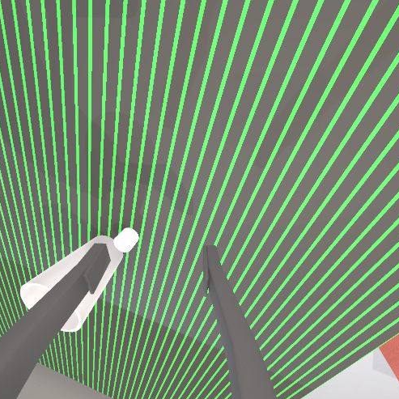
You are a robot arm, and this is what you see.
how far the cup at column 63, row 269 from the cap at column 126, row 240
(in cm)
6.3 cm
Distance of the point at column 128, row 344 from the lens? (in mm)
339 mm
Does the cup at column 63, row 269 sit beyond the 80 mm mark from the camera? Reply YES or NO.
YES
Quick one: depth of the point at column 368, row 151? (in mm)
147 mm
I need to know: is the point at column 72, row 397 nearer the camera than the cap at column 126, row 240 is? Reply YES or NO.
NO
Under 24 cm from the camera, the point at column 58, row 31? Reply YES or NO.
YES
